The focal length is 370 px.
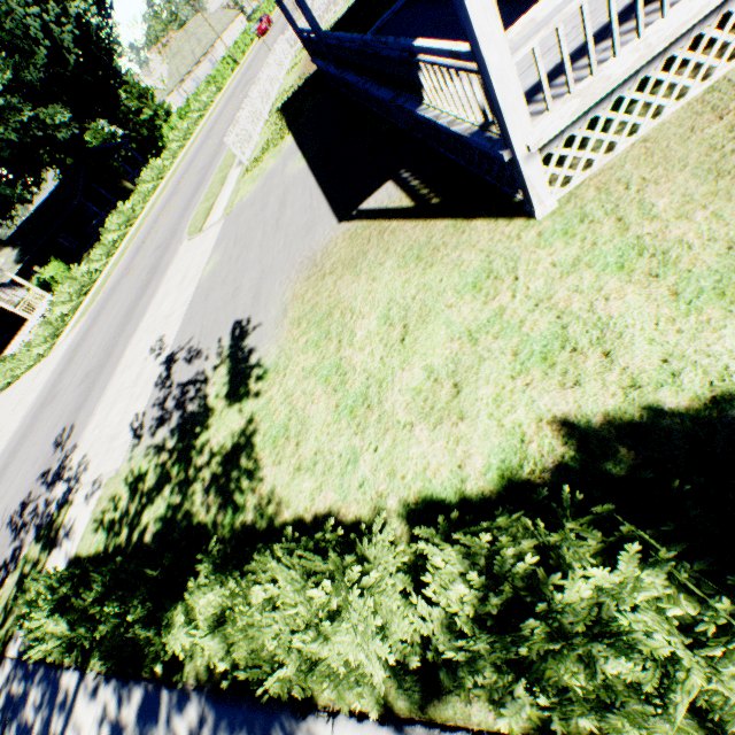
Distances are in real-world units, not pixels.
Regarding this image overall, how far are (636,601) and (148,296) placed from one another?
670 inches

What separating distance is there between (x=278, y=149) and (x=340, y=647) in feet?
53.9

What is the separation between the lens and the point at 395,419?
458 centimetres

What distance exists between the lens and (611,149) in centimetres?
474

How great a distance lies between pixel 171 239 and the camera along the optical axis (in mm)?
18125

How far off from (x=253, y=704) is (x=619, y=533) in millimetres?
3873

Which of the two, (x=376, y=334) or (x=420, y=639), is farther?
(x=376, y=334)

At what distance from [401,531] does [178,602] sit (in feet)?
8.99

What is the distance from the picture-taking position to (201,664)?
4305 millimetres

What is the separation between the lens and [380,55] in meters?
6.83

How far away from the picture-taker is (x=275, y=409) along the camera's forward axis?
6141 mm

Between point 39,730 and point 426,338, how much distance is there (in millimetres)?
7995

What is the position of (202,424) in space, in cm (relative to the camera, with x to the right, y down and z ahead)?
(-327, 113, 729)

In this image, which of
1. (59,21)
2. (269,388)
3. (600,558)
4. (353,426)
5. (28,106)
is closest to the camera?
(600,558)

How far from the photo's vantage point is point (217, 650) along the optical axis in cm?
377

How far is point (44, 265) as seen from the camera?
39938 millimetres

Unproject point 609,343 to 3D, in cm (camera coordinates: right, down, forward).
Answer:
(233, -23, 354)

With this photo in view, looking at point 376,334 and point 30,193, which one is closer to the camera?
point 376,334

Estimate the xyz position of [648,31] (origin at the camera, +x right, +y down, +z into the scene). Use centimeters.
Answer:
(294, -351, 384)

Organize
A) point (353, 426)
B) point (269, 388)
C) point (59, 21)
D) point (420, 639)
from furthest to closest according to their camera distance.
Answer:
point (59, 21)
point (269, 388)
point (353, 426)
point (420, 639)

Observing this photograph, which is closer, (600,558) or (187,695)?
(600,558)

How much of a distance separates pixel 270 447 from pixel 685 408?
16.4 ft

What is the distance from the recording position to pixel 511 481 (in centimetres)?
343
